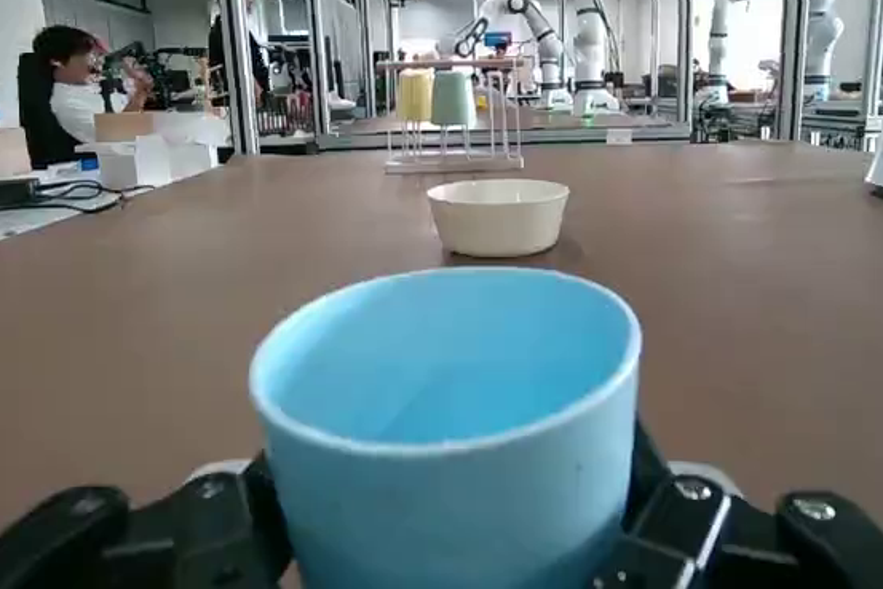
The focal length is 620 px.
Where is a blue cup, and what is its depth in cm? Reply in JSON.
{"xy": [446, 409], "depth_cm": 14.6}
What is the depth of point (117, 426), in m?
0.253
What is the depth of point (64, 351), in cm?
33.0
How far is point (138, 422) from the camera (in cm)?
25.5
